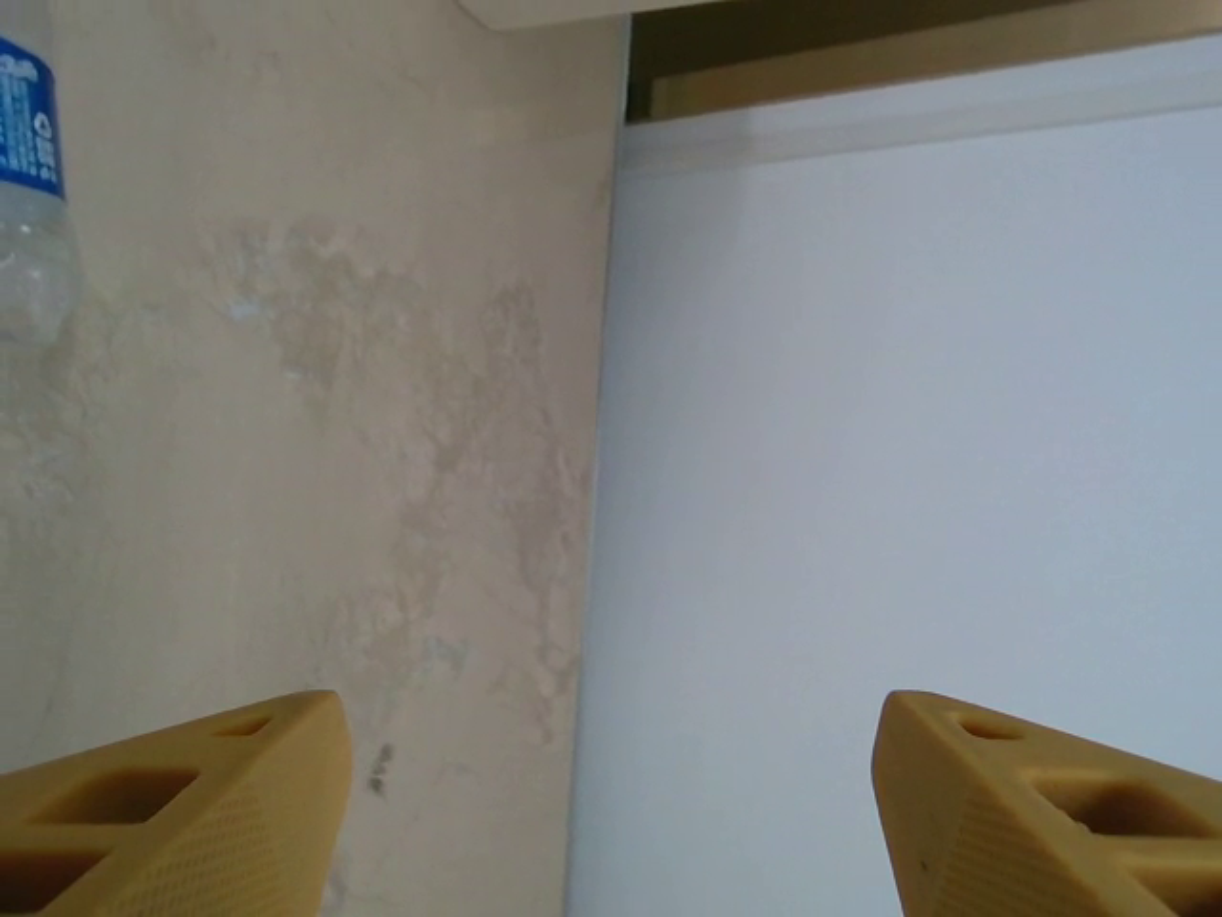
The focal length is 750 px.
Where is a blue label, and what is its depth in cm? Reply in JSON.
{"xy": [31, 161], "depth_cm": 22.2}
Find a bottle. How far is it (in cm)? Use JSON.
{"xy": [41, 268], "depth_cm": 24.5}
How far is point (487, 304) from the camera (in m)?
0.544
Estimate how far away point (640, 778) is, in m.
0.762
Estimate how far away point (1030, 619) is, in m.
0.641
